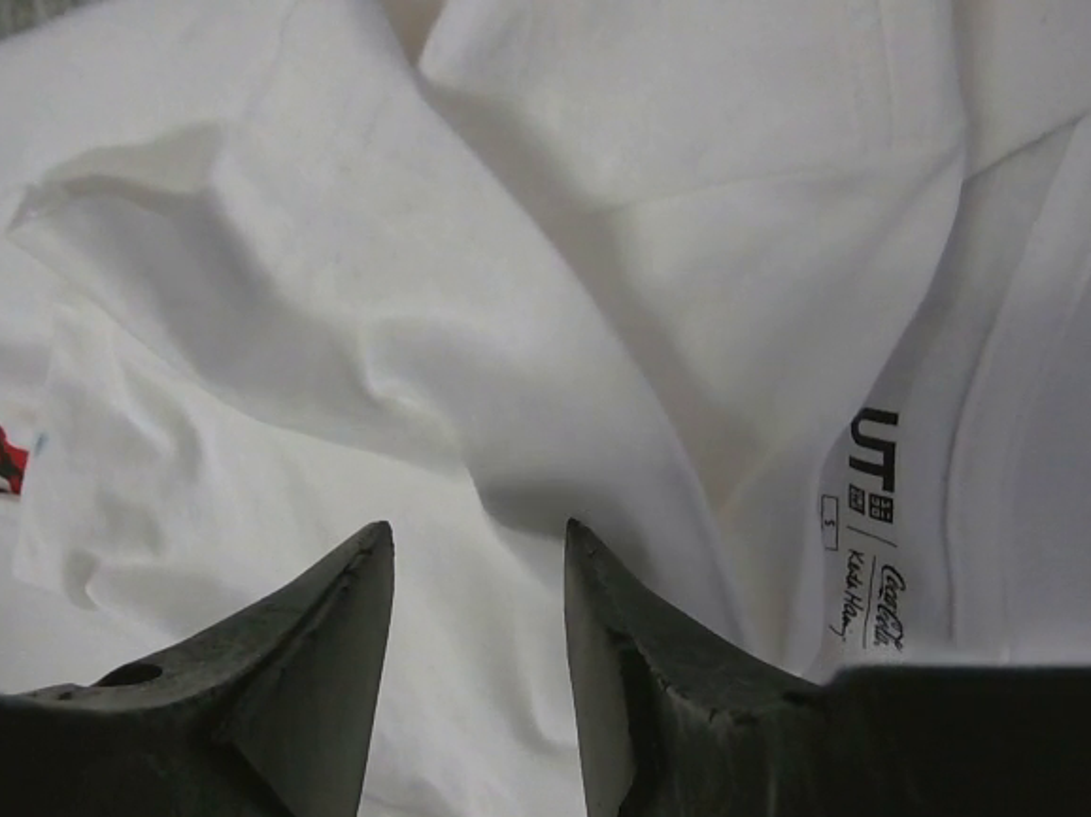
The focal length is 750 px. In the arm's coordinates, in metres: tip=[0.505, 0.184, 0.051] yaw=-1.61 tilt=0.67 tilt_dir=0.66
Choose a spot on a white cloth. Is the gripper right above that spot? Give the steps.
White cloth: pixel (593, 265)
Where the gripper would land: (510, 510)
Gap right in the picture ≈ 0.011 m
Gap up in the picture ≈ 0.051 m
Picture right, in the arm's axes = (cos(yaw), sin(yaw)) = (cos(-1.61), sin(-1.61)) = (-0.039, -0.999)
Picture up, in the arm's axes = (-sin(yaw), cos(yaw)) = (0.999, -0.039)
Move = gap right × picture right + gap up × picture up = 0.011 × (-0.039, -0.999) + 0.051 × (0.999, -0.039) = (0.051, -0.013) m
New position = tip + move = (0.505, 0.184) + (0.051, -0.013) = (0.556, 0.171) m
Distance to move = √(0.051² + (-0.013)²) = 0.053 m
Lined up (within 0.02 m)? 0.053 ≥ 0.02, so no
